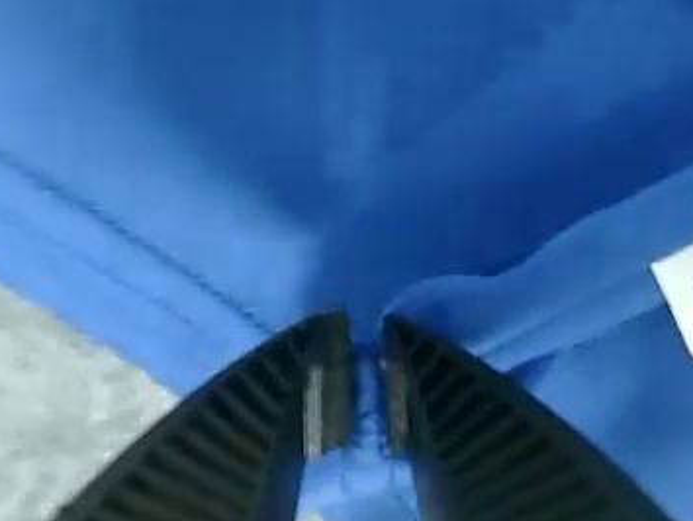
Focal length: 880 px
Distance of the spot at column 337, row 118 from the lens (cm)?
Close to 13.1 centimetres.
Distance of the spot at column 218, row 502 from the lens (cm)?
Close to 9.6 centimetres.
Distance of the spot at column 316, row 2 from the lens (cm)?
Close to 12.5 centimetres.
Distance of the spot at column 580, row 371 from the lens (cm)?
Close to 13.7 centimetres.
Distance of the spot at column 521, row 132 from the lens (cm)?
Close to 12.8 centimetres.
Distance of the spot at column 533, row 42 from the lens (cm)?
Close to 12.3 centimetres.
